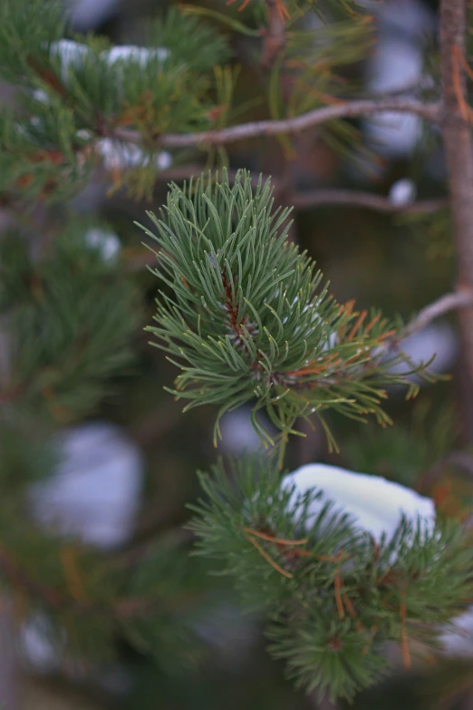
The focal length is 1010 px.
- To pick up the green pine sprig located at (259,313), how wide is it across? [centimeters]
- 9.2cm.
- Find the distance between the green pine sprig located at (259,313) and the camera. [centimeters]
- 48.8cm.
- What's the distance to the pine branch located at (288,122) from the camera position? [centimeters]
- 63.9cm.
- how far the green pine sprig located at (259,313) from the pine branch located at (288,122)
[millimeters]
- 199mm.
